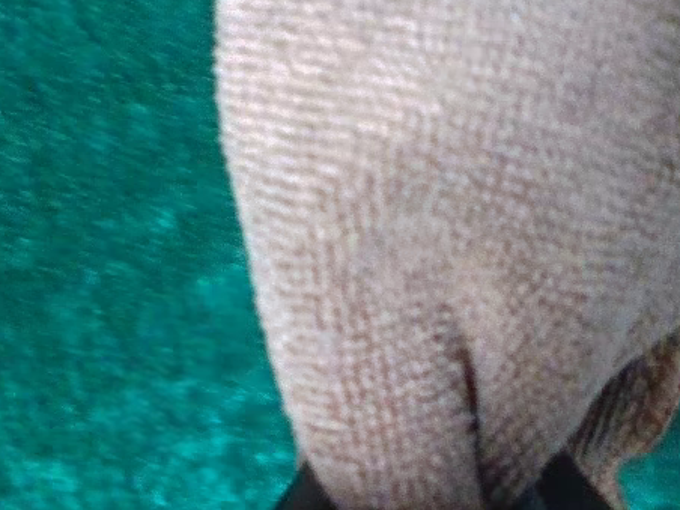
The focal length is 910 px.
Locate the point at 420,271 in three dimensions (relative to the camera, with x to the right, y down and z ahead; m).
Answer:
(0.007, 0.001, 0.079)

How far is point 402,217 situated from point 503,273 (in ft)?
0.033

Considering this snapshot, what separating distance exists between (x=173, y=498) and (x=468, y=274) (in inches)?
8.65

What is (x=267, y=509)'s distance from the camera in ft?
0.918

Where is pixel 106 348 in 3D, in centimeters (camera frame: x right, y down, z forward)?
(-6.4, 2.6, 25.7)

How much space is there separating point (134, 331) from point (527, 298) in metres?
0.191

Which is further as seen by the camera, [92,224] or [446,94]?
[92,224]

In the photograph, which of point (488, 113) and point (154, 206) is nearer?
point (488, 113)

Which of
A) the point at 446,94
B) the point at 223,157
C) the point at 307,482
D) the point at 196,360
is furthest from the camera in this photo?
the point at 196,360

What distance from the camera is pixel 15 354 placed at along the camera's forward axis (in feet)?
0.842

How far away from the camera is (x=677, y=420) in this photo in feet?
0.887

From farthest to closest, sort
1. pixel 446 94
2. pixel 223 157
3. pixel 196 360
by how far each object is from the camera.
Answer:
pixel 196 360 > pixel 223 157 > pixel 446 94

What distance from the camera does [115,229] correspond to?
0.796 ft

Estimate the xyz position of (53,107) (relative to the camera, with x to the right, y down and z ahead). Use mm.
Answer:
(-70, -36, 230)

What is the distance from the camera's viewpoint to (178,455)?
27.1cm

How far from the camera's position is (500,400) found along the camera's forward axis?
3.38 inches

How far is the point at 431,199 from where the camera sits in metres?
0.076

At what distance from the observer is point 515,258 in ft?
0.255

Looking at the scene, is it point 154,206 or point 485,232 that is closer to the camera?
point 485,232

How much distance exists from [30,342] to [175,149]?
0.226 ft

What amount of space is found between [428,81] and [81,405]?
0.214 m

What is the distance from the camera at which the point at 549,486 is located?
0.095 m

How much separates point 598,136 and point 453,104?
0.041ft
